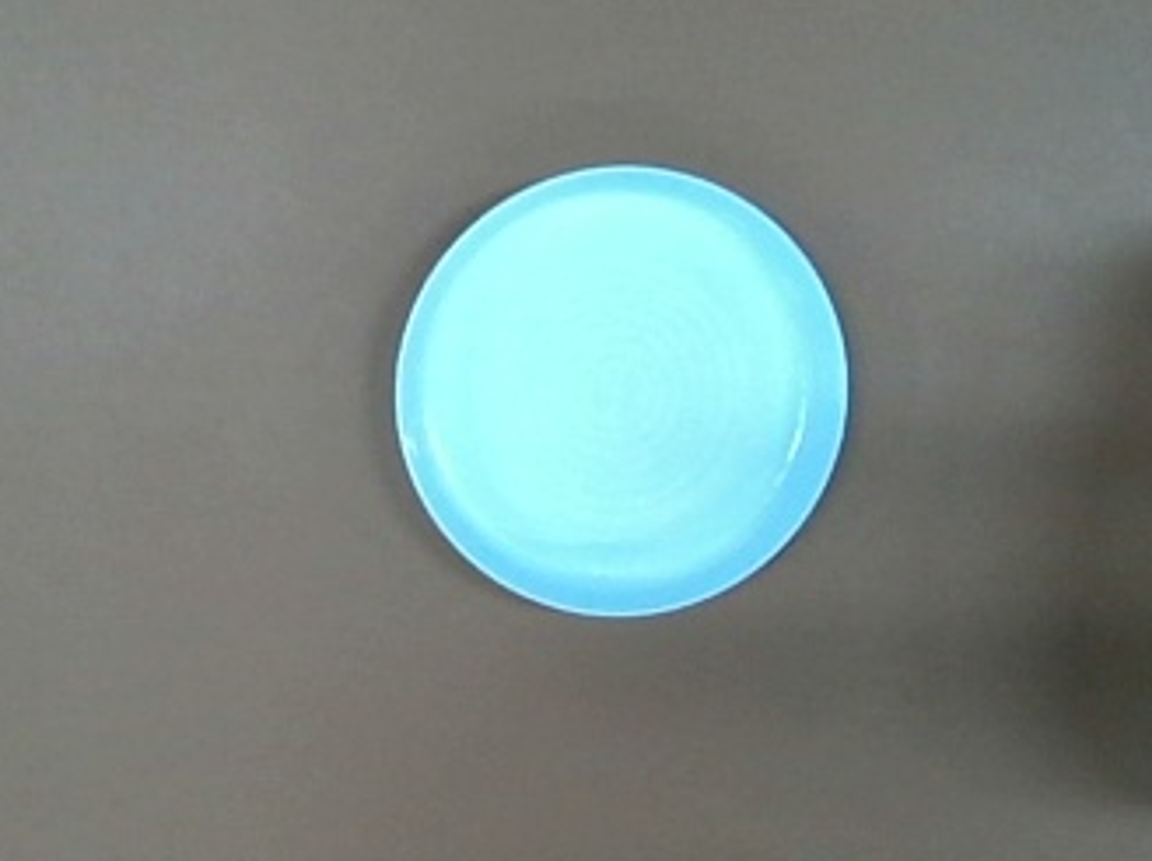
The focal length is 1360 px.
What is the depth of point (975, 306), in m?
0.569
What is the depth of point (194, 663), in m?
0.598
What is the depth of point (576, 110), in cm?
56.1
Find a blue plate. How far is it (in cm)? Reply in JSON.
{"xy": [621, 383], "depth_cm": 57.1}
